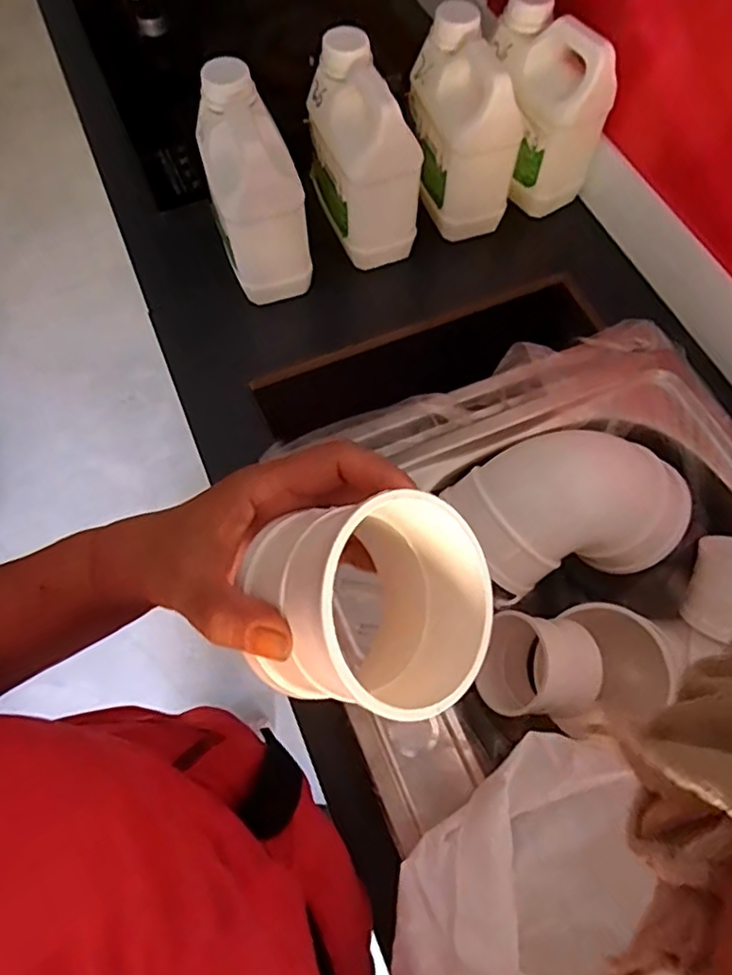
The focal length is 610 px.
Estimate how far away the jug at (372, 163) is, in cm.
60.4
